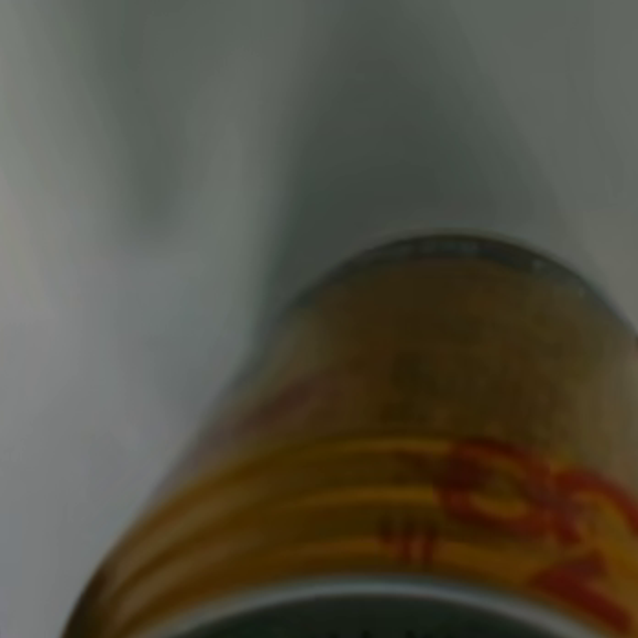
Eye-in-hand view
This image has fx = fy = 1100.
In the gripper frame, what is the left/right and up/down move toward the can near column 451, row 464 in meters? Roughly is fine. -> I'd say 0.00 m left and 0.03 m up.
